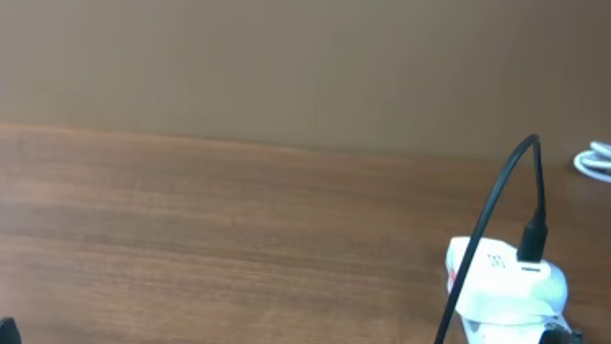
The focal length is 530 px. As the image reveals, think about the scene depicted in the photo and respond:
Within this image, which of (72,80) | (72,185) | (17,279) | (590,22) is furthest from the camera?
(72,80)

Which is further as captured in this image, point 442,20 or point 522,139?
point 522,139

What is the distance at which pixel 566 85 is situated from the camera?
600mm

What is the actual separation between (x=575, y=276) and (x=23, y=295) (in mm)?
430

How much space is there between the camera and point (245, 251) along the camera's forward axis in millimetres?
437

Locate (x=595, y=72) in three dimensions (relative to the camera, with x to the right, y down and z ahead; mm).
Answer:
(318, -110, 592)

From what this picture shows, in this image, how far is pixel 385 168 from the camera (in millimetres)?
600

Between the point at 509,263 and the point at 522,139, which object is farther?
the point at 522,139

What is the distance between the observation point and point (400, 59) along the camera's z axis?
1.937 ft

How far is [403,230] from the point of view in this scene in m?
0.486

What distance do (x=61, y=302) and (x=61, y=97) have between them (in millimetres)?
337

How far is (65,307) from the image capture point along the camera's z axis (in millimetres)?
361

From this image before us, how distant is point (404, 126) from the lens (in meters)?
0.628

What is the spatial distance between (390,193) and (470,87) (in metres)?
0.163

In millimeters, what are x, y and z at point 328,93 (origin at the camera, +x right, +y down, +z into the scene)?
(26, -91, 611)

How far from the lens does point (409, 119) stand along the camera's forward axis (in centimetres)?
62.3

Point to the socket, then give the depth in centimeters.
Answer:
[504,300], 33.6 centimeters

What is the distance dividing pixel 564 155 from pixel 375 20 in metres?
0.280
